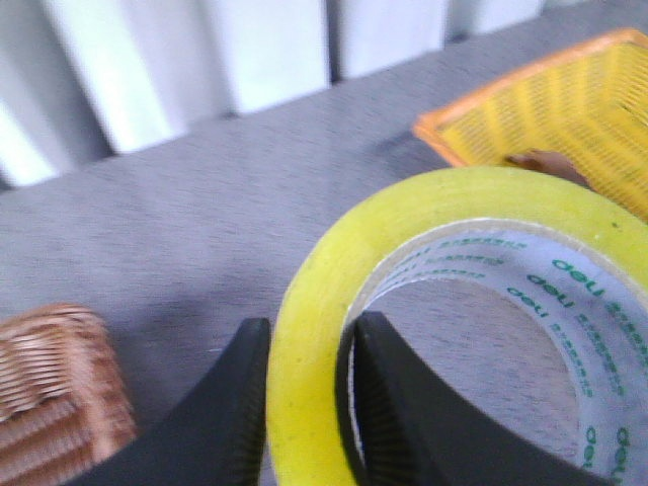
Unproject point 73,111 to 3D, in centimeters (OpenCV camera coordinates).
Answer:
(-23.7, -10.5, 47.7)

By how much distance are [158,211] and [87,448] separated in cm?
20.6

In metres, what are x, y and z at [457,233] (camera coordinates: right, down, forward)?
(0.032, 0.002, 0.119)

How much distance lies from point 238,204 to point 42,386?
208mm

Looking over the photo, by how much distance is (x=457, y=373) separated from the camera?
36.2 cm

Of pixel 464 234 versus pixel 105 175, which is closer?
pixel 464 234

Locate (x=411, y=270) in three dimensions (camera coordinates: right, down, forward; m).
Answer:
(0.024, 0.013, 0.135)

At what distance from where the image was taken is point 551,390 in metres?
0.353

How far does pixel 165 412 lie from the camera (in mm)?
345

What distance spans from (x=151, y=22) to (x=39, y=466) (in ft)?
1.130

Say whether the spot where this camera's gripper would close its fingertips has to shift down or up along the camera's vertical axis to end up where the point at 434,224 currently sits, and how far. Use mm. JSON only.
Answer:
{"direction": "up", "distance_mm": 33}

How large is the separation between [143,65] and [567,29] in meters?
0.489

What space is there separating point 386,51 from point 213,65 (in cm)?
18.9

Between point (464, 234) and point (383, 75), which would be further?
point (383, 75)

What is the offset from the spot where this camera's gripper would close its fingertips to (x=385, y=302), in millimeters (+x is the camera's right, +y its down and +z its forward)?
(49, 30, 281)

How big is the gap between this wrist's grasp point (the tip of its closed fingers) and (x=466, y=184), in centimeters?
5.5

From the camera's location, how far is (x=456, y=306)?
393mm

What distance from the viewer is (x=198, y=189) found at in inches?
18.57

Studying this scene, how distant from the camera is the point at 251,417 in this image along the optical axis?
87 mm

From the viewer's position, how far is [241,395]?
0.080 metres

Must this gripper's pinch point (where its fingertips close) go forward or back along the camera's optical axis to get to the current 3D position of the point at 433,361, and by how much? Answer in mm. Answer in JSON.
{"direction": "forward", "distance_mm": 251}

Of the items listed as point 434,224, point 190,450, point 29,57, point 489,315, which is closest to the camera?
point 190,450

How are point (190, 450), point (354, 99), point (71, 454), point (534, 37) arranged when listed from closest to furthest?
point (190, 450) → point (71, 454) → point (354, 99) → point (534, 37)

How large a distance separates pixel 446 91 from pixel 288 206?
8.93 inches

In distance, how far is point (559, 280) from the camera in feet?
0.434

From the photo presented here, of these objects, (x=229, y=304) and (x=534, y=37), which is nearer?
(x=229, y=304)

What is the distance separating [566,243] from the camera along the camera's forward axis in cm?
11.8
